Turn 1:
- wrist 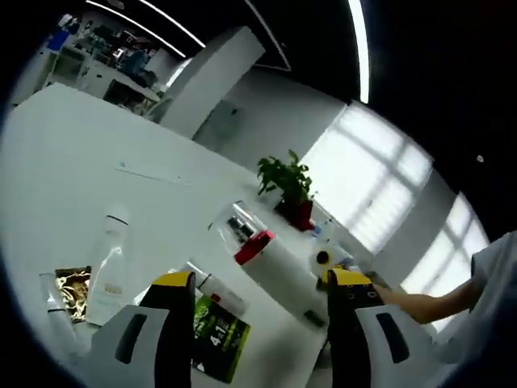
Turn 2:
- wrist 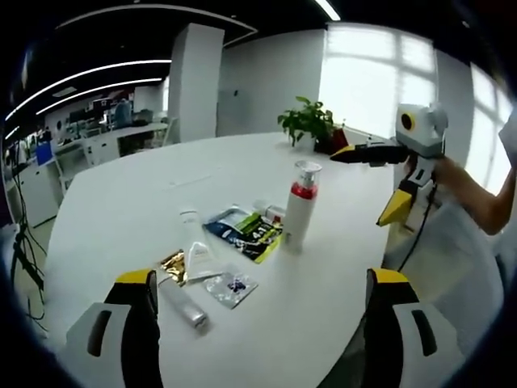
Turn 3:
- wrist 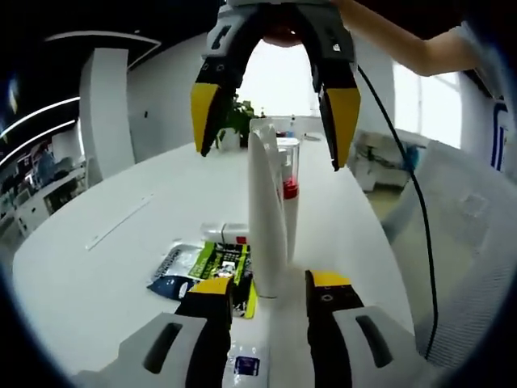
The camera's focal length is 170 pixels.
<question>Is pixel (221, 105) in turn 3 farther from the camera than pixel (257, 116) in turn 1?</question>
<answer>no</answer>
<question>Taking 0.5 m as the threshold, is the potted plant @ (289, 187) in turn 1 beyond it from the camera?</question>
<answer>yes</answer>
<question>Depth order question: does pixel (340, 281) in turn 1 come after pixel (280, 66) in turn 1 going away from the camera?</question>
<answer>no</answer>
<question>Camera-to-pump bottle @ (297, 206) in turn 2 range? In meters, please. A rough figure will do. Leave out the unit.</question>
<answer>0.3</answer>
